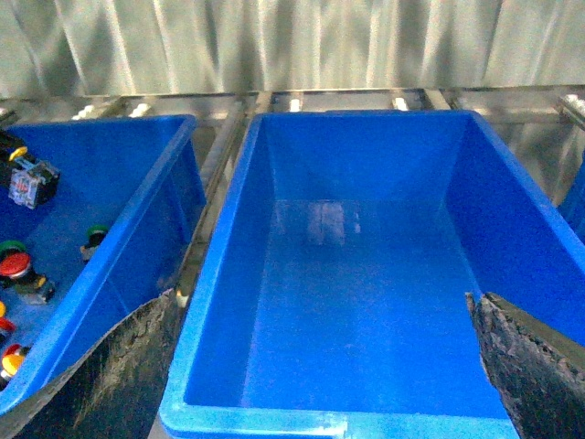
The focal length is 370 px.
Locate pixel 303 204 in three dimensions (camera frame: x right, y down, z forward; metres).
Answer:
(0.020, -0.039, 0.724)

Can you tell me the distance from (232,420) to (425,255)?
449mm

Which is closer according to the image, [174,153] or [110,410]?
[110,410]

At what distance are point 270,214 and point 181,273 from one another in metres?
0.195

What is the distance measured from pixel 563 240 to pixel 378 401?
0.259 m

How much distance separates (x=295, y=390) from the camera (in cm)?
42.8

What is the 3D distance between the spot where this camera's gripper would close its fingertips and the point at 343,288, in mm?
461

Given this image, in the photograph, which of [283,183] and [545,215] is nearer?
[545,215]

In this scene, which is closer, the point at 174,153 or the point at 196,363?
the point at 196,363

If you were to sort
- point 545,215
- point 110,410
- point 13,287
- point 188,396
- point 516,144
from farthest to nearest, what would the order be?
point 516,144, point 13,287, point 545,215, point 188,396, point 110,410

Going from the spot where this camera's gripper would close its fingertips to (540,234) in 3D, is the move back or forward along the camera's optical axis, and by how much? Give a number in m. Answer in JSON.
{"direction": "forward", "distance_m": 0.288}

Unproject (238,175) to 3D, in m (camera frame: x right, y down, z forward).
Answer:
(-0.075, -0.067, 0.496)

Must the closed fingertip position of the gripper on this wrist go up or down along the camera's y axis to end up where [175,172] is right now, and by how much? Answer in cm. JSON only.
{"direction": "up", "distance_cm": 10.3}

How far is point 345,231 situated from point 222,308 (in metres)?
0.348

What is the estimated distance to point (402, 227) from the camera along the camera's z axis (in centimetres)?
65.3

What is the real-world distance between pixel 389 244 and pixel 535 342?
1.810 feet

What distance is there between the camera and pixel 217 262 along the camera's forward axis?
0.353 metres

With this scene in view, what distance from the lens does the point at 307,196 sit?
2.375 feet

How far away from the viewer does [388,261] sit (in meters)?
0.588

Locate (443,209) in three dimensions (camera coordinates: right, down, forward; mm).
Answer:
(286, -27, 688)

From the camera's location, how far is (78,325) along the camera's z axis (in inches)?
12.12

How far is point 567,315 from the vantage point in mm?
345

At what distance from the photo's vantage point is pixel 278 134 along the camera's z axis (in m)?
0.655

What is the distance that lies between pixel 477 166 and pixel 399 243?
170 millimetres

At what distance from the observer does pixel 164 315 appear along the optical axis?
9.4cm

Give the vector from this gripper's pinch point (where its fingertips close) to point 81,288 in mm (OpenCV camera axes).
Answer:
(-200, 36, 228)

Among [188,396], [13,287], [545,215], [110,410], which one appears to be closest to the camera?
[110,410]
